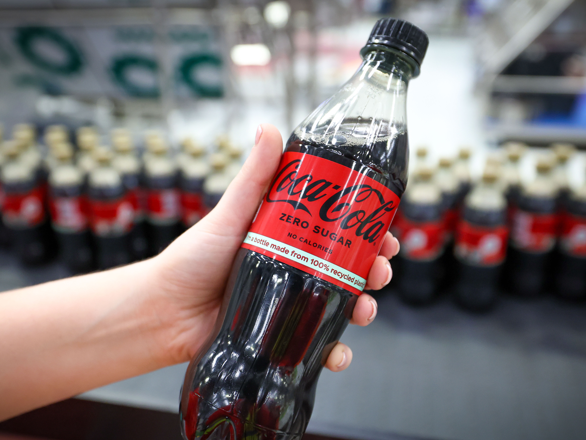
Can you measure the red label at (323, 219) to the coca-cola bottle at (305, 261), in inches? Digits only.
0.8
To pick up the red label at (323, 219), how wide is it across, in inches? Digits only.
2.3
Tell me the distance from the viewpoint to the red label at (323, 219). Answer in inches. Digits only.
10.3
